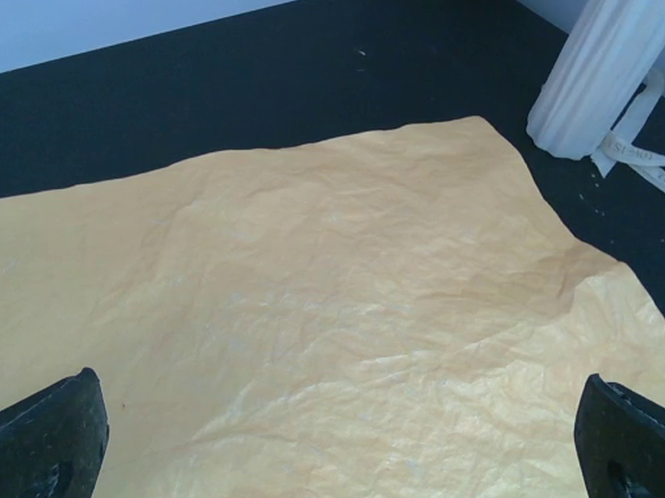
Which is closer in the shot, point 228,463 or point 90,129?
point 228,463

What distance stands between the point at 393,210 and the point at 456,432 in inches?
7.97

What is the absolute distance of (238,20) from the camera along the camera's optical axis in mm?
645

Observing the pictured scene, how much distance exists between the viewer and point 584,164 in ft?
1.815

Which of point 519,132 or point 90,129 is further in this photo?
point 519,132

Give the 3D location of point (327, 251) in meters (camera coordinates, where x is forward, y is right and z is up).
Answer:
(0.443, -0.004, -0.002)

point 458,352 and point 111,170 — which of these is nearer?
point 458,352

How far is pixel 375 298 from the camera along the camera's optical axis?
420 mm

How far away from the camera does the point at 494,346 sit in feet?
1.319

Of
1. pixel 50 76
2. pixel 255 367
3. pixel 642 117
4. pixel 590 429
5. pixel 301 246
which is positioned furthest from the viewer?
pixel 642 117

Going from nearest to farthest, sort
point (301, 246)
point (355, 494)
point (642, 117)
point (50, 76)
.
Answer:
point (355, 494) < point (301, 246) < point (50, 76) < point (642, 117)

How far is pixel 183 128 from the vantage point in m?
0.516

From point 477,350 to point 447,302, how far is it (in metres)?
0.046

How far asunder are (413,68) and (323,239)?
0.295m

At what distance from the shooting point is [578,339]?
1.339 feet

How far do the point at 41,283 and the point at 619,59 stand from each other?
0.527 m

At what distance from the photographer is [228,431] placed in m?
0.347

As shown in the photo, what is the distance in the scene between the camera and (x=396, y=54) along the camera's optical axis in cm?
64.0

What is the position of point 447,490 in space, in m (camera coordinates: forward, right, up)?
(0.342, 0.076, -0.159)

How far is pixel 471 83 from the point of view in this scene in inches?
24.44

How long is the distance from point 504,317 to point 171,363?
25.9cm

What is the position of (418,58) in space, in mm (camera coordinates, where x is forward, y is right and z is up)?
(640, 109, 241)

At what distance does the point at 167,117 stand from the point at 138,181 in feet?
0.305
